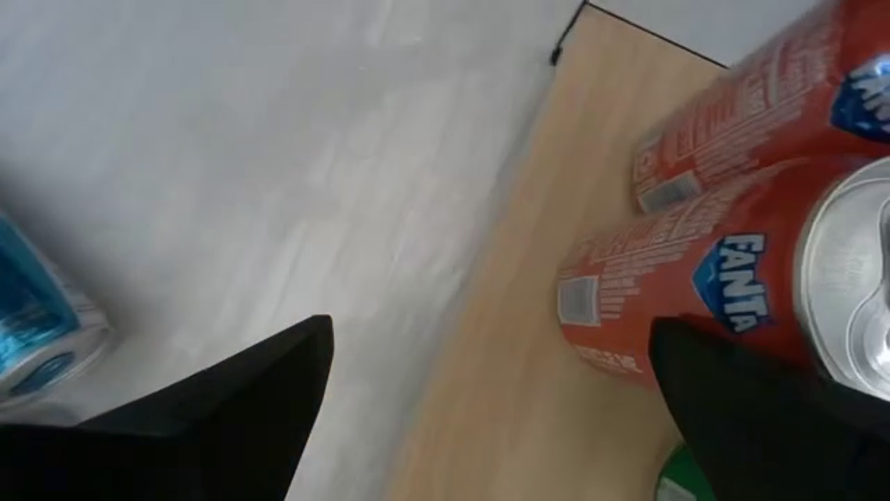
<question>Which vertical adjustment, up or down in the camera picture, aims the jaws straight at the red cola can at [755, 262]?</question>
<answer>Shift up, then it points at the red cola can at [755, 262].</answer>
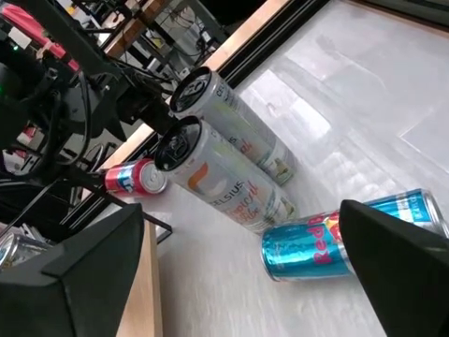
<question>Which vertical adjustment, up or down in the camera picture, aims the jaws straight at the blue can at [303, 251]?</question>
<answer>Shift down, then it points at the blue can at [303, 251].</answer>
